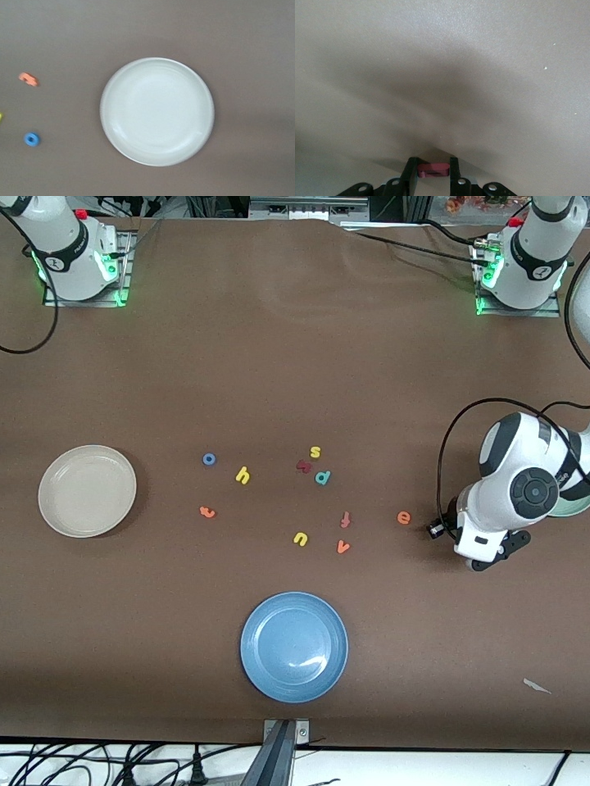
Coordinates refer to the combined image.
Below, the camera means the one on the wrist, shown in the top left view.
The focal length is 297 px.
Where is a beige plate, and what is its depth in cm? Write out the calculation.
Pixel: (156, 110)
Opposite edges: (99, 112), (214, 112)
Size in the image = 214 - 99 = 115 px
Physical size ~ 20.5 cm
Depth = focal length * physical size / size in the image = 297 * 20.5 / 115 = 52.9 cm
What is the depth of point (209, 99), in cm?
52.0
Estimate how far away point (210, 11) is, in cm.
51.0
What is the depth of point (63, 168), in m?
0.584
